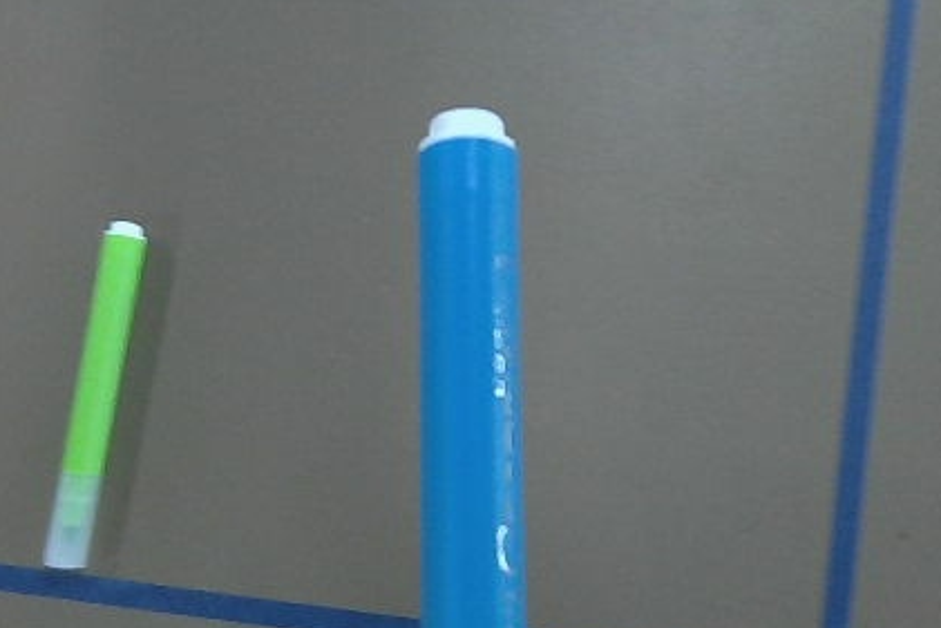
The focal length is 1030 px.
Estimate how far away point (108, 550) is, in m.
0.396
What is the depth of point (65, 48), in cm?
42.4
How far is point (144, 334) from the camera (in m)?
0.406
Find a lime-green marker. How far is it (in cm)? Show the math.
Pixel: (124, 242)
Edge pixels: (65, 568), (129, 223)
Size in the image = sqrt((129 - 65)**2 + (568 - 223)**2) = 351 px
Physical size ~ 13.4 cm
Depth = focal length * physical size / size in the image = 1030 * 13.4 / 351 = 39.3 cm
